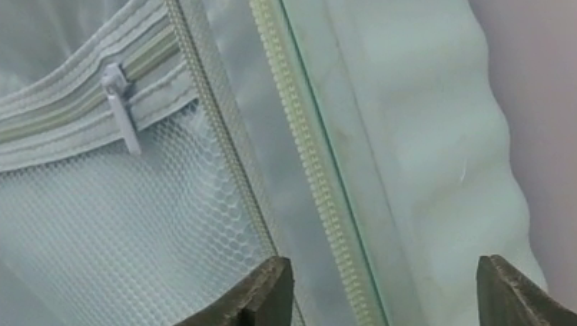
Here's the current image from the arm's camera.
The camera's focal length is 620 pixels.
From this vantage point, how far off is the spot at 456,105?
about 190 mm

From this vantage point, how far off is the spot at 222,166?
about 195 mm

From this vantage point, how far off is the spot at 543,100?
about 240 mm

From this vantage point, how far off is the spot at 308,87?
about 148 mm

From this vantage point, how far off is the spot at 411,60?
about 175 mm

From this vantage point, how far off is the spot at 338,6?
about 155 mm

